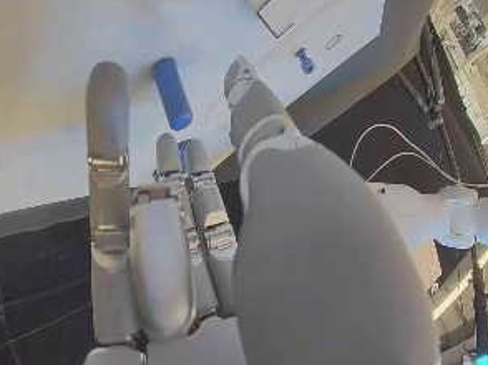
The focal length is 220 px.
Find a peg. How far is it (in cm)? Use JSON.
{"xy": [173, 93], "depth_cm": 12.8}
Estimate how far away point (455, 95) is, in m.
1.087
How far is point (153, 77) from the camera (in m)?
0.153
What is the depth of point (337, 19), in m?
0.208
